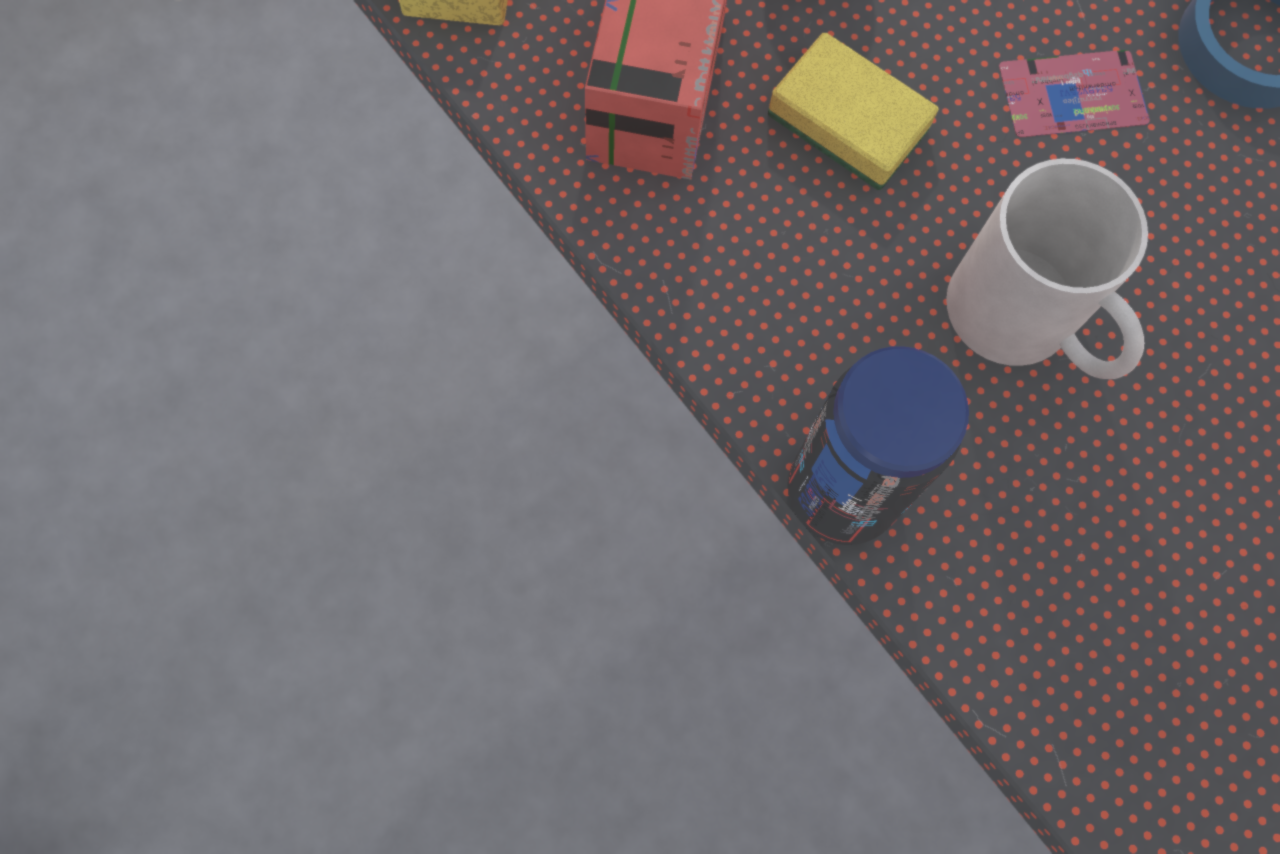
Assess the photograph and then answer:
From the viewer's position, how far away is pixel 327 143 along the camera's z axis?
1.82 metres

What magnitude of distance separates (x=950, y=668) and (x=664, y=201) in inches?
12.53

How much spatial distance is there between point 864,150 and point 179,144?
4.425 feet

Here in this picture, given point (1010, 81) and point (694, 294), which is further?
point (1010, 81)

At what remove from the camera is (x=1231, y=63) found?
30.76 inches

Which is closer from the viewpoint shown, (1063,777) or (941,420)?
(941,420)

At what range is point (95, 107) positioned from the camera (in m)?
1.83

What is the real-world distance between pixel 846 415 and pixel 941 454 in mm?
45

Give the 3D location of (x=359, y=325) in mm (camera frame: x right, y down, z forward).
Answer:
(-385, -139, 1743)

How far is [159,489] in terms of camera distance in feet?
5.46

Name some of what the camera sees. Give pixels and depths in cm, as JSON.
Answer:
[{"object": "jar", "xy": [877, 444], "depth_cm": 56.7}, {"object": "sponge", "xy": [851, 110], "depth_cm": 76.0}]

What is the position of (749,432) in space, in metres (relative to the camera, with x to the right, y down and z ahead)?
(0.063, 0.003, 0.725)

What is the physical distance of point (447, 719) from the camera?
158.8 cm

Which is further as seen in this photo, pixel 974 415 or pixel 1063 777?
pixel 974 415

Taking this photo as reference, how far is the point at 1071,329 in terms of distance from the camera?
697 millimetres

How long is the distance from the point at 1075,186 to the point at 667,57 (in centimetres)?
23.3

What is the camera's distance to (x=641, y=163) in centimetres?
76.5

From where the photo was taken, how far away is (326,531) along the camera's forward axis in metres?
1.66
